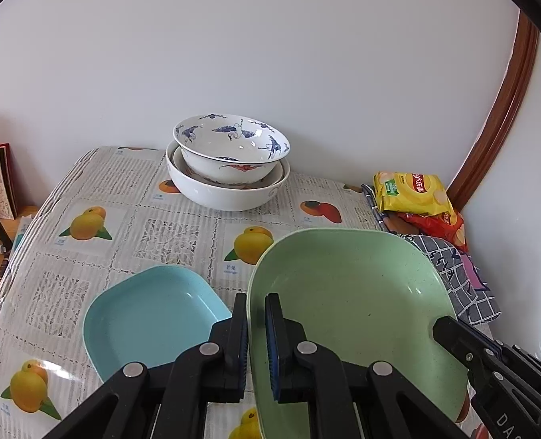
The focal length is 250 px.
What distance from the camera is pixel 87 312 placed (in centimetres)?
16.9

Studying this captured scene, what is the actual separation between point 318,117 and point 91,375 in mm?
550

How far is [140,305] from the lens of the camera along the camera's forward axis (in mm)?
217

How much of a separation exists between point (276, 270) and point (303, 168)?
433mm

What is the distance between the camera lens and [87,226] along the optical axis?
10.89 inches

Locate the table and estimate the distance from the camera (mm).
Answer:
[164,237], 306 mm

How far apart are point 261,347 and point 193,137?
367mm

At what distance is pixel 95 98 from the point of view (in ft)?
1.174

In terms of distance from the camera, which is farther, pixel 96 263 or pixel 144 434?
pixel 96 263

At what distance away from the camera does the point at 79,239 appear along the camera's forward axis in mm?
259

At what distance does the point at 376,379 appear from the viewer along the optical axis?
2.33 inches

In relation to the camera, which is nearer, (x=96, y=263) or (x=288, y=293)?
(x=288, y=293)

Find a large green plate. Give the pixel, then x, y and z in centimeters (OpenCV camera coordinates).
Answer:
[355,304], at (5.7, 5.5, 14.7)

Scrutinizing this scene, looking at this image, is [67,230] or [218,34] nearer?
[67,230]

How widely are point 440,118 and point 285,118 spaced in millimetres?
404

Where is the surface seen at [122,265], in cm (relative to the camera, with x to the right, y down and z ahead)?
(-18.0, 5.3, 25.5)

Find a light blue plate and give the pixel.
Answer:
[152,316]

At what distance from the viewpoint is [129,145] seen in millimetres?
439

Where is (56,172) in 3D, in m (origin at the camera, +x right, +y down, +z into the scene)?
(-0.524, -0.132, 0.429)

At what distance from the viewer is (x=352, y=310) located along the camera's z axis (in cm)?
14.5
